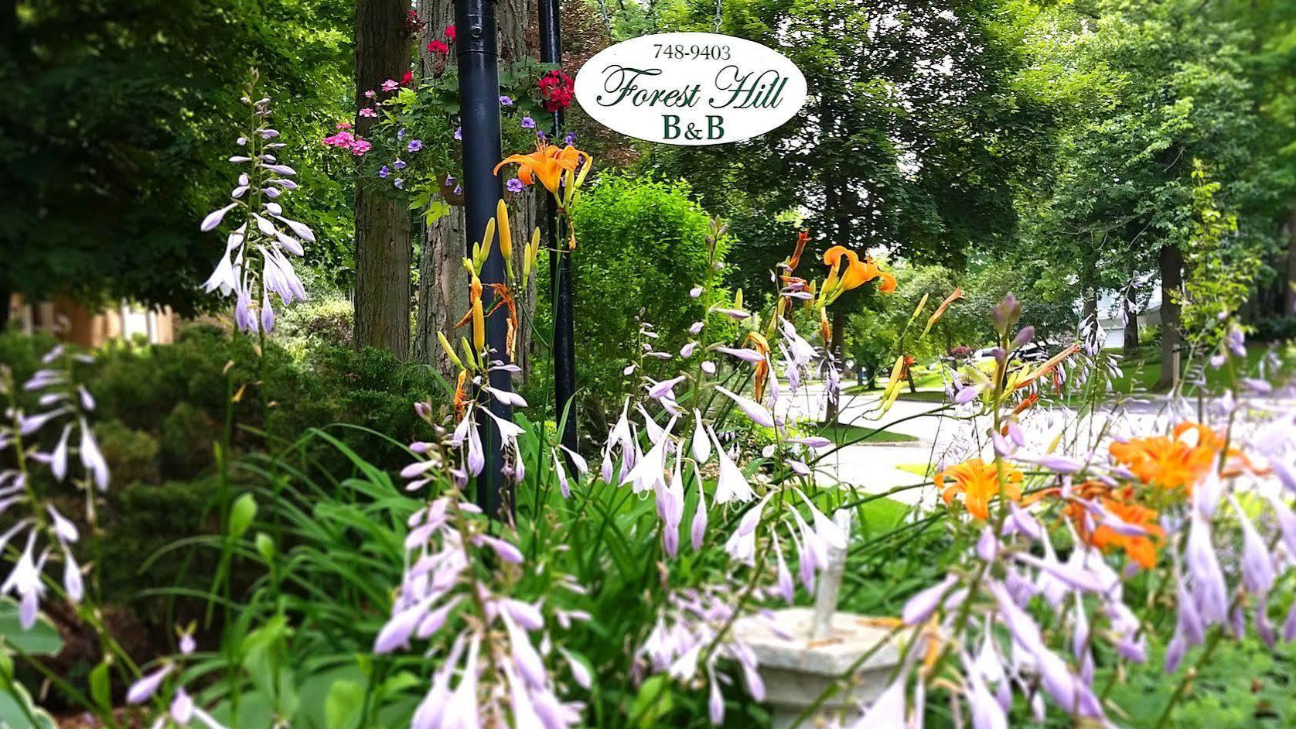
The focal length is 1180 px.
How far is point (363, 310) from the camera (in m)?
4.12
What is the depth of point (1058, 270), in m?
4.42
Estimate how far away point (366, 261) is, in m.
4.28
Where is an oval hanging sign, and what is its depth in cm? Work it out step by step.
Pixel: (690, 88)
Endpoints: (576, 87), (805, 90)
Apparent size = √((805 - 576)² + (90 - 87)²) = 229 px
Real size ≈ 83.6 cm
Depth = focal length · real size / apparent size = 1180 · 83.6 / 229 = 430.8 cm
